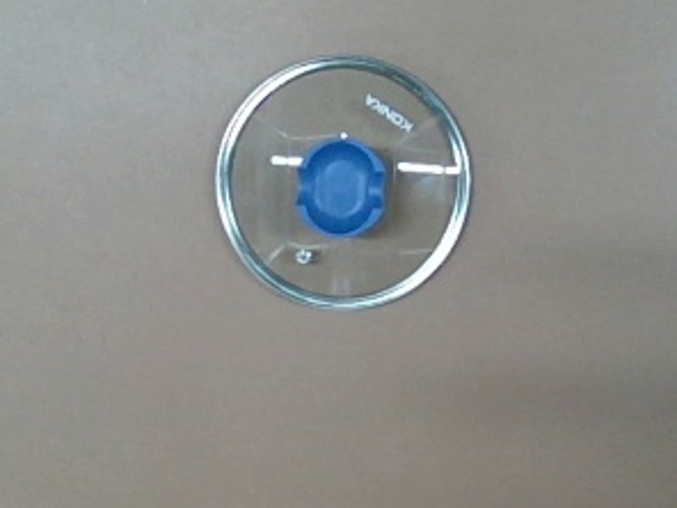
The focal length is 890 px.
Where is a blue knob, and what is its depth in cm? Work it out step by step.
Position in the image: (339, 175)
Edges: (341, 138), (341, 236)
Size in the image = 236 - 138 = 98 px
True size ~ 6.1 cm
Distance from the camera = focal length * true size / size in the image = 890 * 6.1 / 98 = 55.4 cm
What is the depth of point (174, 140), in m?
0.61
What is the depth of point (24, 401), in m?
0.65
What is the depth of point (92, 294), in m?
0.64
